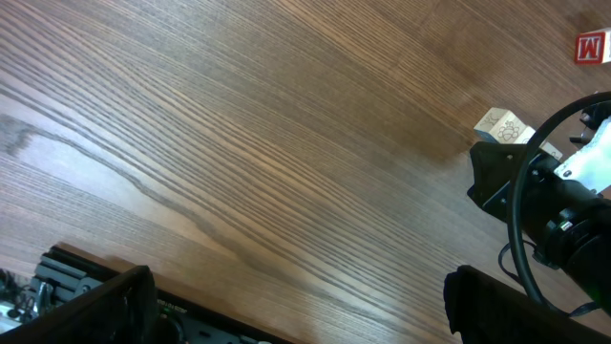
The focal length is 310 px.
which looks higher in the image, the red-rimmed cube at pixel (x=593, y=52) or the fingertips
the red-rimmed cube at pixel (x=593, y=52)

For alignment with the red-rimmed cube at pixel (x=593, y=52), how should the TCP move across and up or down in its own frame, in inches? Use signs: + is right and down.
(+11.6, -1.8)

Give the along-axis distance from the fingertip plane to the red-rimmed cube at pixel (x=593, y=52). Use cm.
26.7

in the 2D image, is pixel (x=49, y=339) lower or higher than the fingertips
lower

